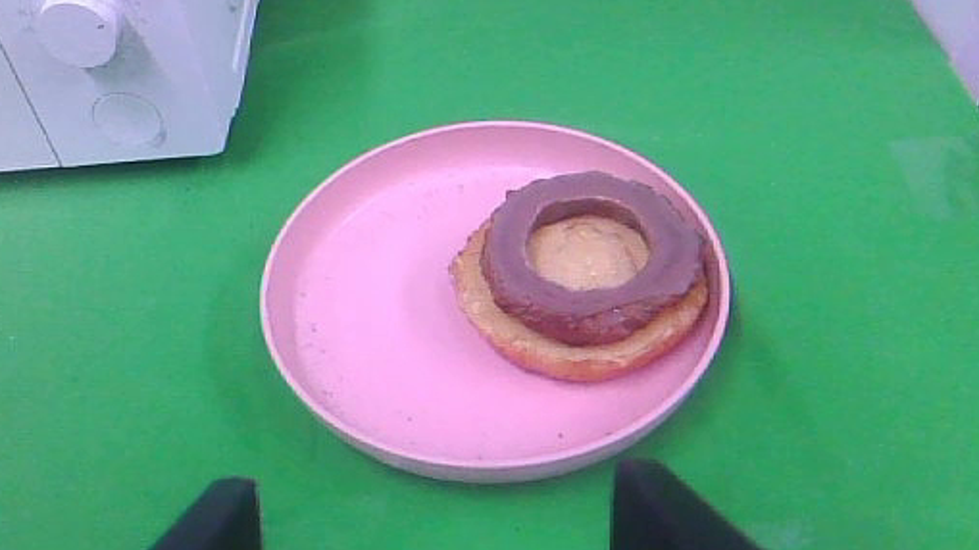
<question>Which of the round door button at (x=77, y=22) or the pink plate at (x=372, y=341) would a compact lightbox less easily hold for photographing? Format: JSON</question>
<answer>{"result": "the pink plate"}</answer>
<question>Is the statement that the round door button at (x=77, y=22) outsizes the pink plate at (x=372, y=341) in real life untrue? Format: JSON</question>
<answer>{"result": "yes"}</answer>
